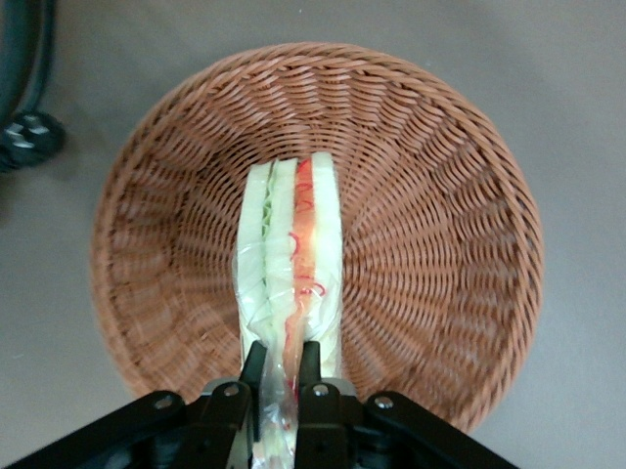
Prompt: Distance of the surface at (347,317) from the lens? Tell me briefly.
Response: Close to 28.8 centimetres.

Prompt: How far from the camera would you say the reddish-brown woven basket at pixel (429,195) is? Tell me briefly.
Response: Approximately 27.4 centimetres.

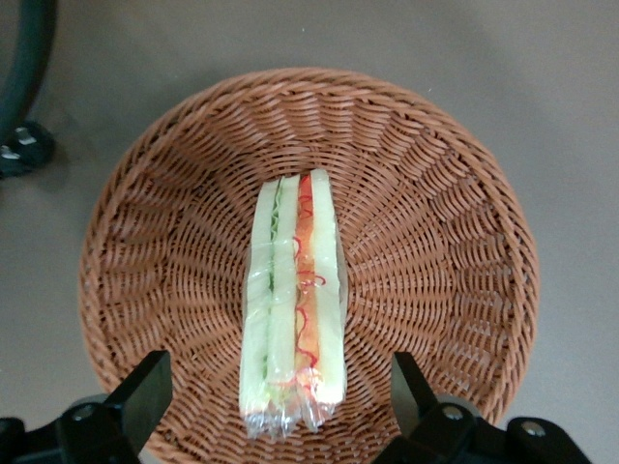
Prompt: Distance of the basket at pixel (434,242) from the lens? Tell me briefly.
Response: Close to 27.3 centimetres.

Prompt: How far from the camera would you say the surface at (343,118) is? Tell me briefly.
Response: Approximately 24.7 centimetres.

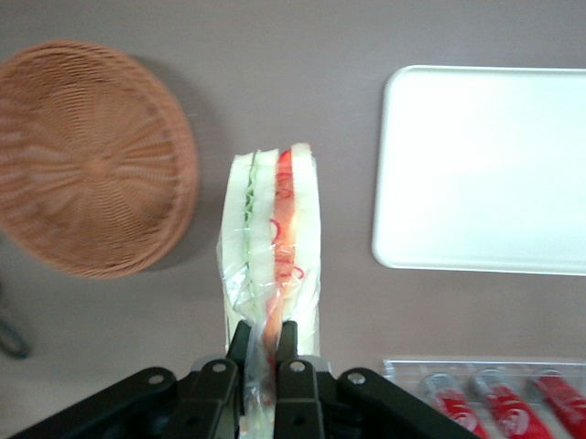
Prompt: Distance of the sandwich at pixel (272,265) from the lens? Tell me briefly.
Response: Close to 16.3 centimetres.

Prompt: How far from the camera would you say the surface at (97,285) is? Tell me briefly.
Response: Approximately 53.9 centimetres.

